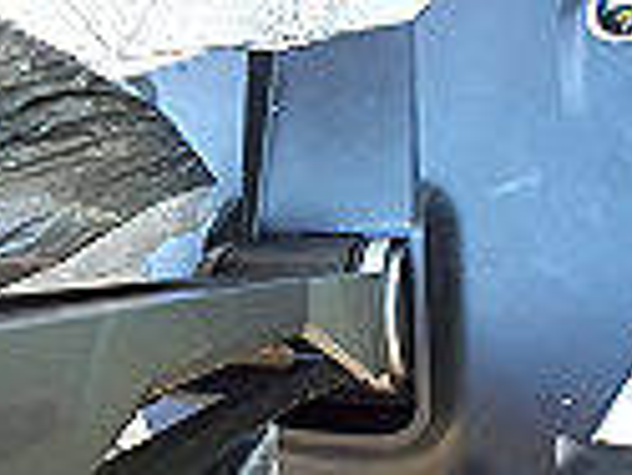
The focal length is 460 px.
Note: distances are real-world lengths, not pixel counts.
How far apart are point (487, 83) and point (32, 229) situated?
37.1 cm

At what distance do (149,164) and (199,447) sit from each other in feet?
0.569

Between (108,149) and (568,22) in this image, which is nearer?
(108,149)

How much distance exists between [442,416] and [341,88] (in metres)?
0.356

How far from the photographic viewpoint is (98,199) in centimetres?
26.6

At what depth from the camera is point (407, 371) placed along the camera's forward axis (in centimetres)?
36.9

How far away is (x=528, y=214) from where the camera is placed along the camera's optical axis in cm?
37.7

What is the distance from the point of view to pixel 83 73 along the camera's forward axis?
269 mm

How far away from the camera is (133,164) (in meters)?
0.284

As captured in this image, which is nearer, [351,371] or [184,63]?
[351,371]

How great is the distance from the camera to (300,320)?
0.247m

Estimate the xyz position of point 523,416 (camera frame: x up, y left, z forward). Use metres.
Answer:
(-0.145, -0.167, 0.354)

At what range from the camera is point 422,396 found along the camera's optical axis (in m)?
0.368

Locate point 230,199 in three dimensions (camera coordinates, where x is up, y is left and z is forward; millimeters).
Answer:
(42, 95, 519)

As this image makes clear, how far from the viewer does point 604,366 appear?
33.9cm

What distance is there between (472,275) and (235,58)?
1.219 feet

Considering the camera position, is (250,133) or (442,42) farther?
(250,133)

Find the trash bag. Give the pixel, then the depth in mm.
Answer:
[42, 154], 247 mm
